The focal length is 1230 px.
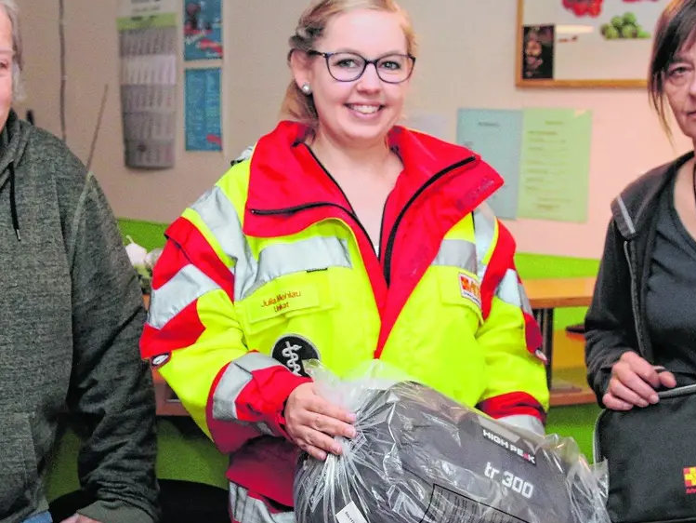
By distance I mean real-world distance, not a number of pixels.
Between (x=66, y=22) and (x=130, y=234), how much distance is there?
3.43 feet

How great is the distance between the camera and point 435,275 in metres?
1.70

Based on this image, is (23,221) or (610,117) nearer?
(23,221)

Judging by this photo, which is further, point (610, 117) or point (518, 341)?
point (610, 117)

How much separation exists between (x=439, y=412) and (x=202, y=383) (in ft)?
1.07

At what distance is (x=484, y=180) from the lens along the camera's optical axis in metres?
1.79

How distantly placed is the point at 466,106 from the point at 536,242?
50 centimetres

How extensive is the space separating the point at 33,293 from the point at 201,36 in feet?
11.0

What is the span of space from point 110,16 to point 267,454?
399 centimetres

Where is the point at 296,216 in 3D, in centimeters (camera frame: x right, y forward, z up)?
(-7, 166, 6)

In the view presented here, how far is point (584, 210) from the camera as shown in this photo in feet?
12.2

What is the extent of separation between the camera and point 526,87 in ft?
12.6

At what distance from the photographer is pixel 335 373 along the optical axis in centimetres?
165

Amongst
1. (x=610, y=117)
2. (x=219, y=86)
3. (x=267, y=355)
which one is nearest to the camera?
(x=267, y=355)

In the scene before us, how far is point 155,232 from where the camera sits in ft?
17.1

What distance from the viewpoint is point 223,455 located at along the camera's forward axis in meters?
2.24

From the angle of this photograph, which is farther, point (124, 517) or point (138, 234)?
point (138, 234)

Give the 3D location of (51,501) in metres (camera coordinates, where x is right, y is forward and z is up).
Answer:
(-0.52, 2.14, -0.42)

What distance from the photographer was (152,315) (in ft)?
5.55

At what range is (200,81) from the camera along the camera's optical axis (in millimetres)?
4959

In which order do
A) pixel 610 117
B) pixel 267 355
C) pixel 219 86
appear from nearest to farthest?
pixel 267 355 → pixel 610 117 → pixel 219 86

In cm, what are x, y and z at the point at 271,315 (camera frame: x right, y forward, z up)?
(-10, 166, -7)

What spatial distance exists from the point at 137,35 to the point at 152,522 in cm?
367
